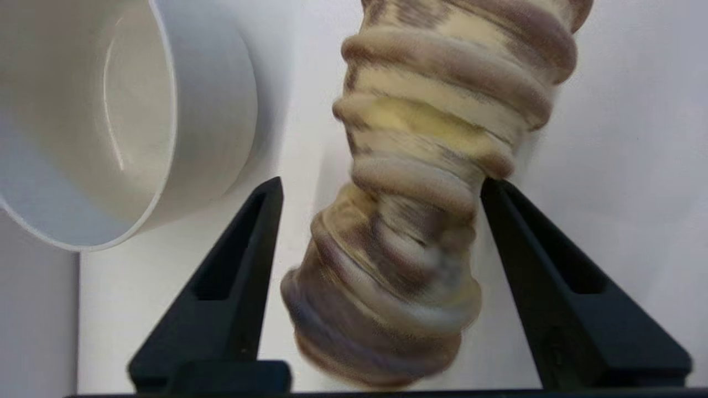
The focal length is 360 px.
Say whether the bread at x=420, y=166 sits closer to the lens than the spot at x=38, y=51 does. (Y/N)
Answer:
Y
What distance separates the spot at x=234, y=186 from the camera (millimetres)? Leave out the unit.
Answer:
175
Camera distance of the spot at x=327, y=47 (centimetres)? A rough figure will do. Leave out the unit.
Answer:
15
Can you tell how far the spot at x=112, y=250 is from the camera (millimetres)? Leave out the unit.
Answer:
217
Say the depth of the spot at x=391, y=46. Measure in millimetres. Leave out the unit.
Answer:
87
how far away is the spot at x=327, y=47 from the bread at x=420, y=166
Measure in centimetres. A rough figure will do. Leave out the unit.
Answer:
8
